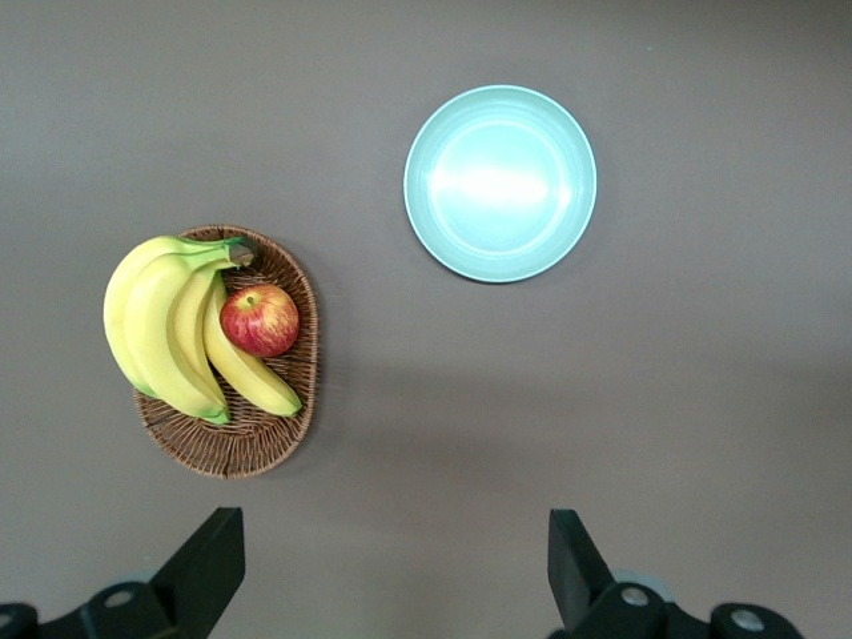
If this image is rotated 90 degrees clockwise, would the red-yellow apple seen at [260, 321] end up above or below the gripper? Above.
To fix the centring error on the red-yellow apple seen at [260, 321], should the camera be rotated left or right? Left.
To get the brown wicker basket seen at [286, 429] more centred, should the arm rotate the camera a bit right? No.
